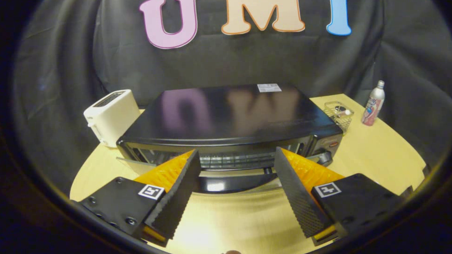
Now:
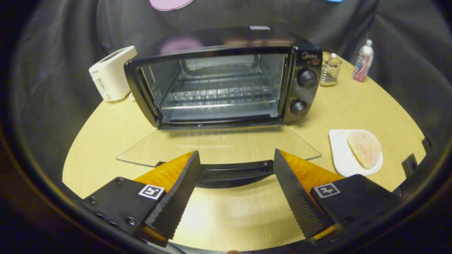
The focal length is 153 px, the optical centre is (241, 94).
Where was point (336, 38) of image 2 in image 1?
[344, 76]
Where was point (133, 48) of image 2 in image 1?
[130, 92]
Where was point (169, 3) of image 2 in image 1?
[168, 40]
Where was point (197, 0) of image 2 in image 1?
[197, 39]
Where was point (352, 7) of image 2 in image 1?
[360, 39]
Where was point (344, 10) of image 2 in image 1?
[352, 44]
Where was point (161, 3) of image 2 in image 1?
[159, 39]
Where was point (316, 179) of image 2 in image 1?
on the gripper
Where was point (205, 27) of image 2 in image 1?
[207, 70]
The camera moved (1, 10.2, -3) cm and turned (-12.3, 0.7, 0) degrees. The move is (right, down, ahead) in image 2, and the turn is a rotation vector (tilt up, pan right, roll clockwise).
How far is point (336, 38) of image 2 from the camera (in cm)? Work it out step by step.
In image 1: (344, 76)
Lens distortion: too large to triangulate
Estimated depth ≈ 67.9 cm
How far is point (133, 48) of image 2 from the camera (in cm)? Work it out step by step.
In image 1: (130, 92)
Lens distortion: too large to triangulate
Estimated depth ≈ 47.5 cm
